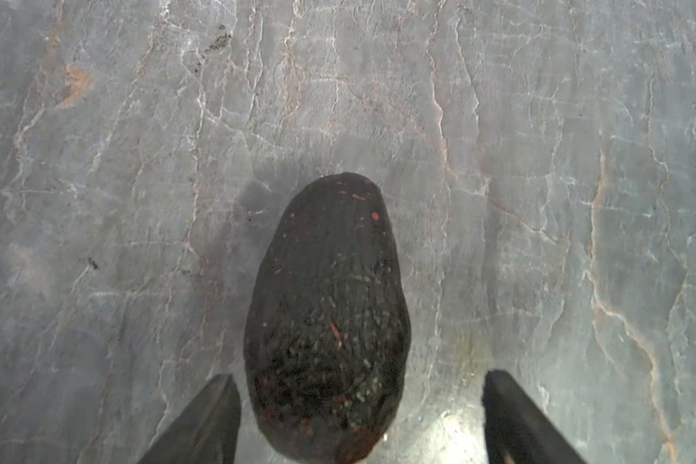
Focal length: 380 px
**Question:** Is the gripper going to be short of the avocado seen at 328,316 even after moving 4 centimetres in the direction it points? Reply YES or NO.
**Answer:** NO

